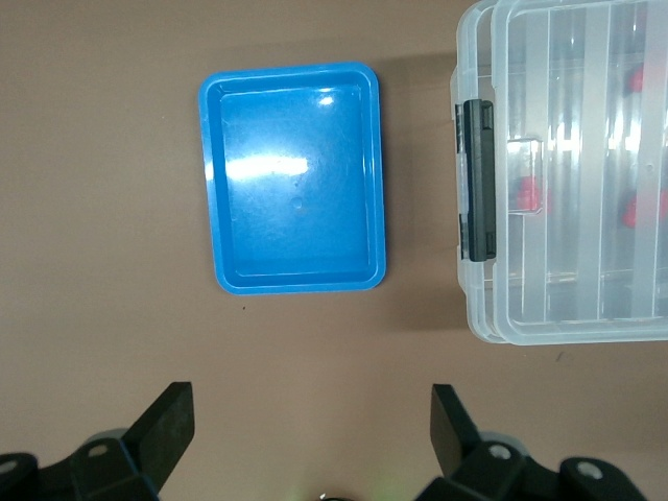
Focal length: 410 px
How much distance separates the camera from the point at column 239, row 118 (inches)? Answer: Somewhere near 24.3 inches.
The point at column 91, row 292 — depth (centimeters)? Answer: Looks like 67.4 centimeters.
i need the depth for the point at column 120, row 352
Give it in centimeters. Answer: Roughly 68.8 centimeters from the viewpoint.
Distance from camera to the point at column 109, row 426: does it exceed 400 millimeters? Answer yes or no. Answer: Yes.
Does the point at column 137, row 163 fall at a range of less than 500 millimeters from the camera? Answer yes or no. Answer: No.
